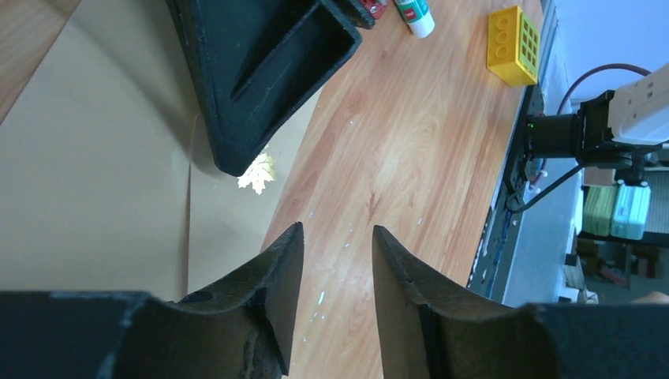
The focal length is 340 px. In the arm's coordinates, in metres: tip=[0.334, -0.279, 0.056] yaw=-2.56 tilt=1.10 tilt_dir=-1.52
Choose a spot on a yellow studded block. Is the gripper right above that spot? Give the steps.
Yellow studded block: pixel (512, 31)
Spot straight below the gripper: (272, 223)
Offset right in the picture ≈ 0.298 m
Offset up in the picture ≈ 0.197 m
Picture right, in the arm's axes = (cos(yaw), sin(yaw)) = (cos(-2.56), sin(-2.56)) = (-0.836, -0.549)
Picture up, in the arm's axes = (-sin(yaw), cos(yaw)) = (0.549, -0.836)
Move = offset right × picture right + offset up × picture up = 0.298 × (-0.836, -0.549) + 0.197 × (0.549, -0.836) = (-0.141, -0.328) m
Target = tip + move = (0.334, -0.279) + (-0.141, -0.328) = (0.193, -0.607) m
Length of the move = √((-0.141)² + (-0.328)²) = 0.357 m
Lined up (within 0.02 m)? 0.357 ≥ 0.02, so no
